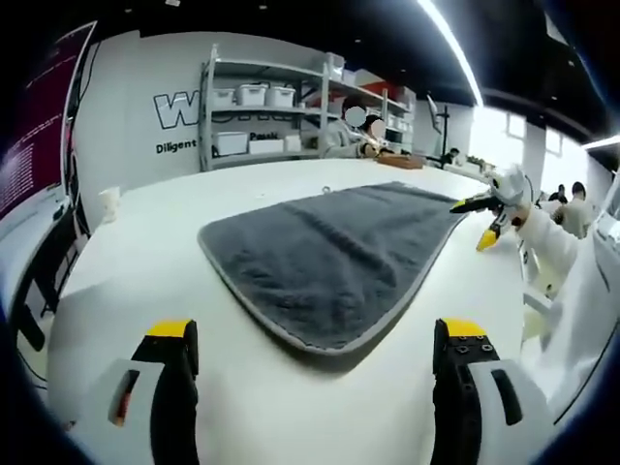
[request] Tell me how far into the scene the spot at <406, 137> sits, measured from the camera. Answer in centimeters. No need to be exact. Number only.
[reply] 437
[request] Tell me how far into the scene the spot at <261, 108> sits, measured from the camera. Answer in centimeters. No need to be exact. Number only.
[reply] 188
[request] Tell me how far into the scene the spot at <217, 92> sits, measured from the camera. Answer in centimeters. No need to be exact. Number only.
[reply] 164
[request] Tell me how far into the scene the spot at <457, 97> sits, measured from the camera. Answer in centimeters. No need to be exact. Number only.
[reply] 389
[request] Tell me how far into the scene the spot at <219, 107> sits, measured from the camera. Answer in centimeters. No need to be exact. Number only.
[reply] 164
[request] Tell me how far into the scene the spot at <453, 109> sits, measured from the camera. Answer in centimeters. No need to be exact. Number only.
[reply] 451
